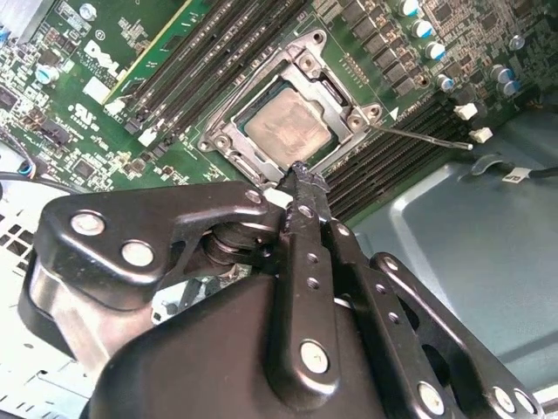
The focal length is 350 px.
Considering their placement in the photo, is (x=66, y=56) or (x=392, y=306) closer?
(x=392, y=306)

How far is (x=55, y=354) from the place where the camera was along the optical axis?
0.694ft

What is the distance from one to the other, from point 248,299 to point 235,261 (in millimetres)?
33

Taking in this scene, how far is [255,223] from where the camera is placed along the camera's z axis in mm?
112

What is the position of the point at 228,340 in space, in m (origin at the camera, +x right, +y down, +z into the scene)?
(-0.009, 0.025, 0.066)

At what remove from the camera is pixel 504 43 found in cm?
19.3

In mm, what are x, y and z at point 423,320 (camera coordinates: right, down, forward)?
(43, 33, 100)

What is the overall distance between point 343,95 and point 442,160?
8.4cm

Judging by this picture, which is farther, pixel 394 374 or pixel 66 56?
pixel 66 56

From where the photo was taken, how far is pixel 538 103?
0.208 m

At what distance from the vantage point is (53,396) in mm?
238

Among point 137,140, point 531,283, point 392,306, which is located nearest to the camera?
point 392,306

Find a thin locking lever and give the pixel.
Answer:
[432, 140]

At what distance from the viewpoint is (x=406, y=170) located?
9.26 inches

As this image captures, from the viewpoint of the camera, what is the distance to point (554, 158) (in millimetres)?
181

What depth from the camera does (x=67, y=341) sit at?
2.66 inches

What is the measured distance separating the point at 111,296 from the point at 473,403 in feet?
0.273

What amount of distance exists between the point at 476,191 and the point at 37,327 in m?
0.220
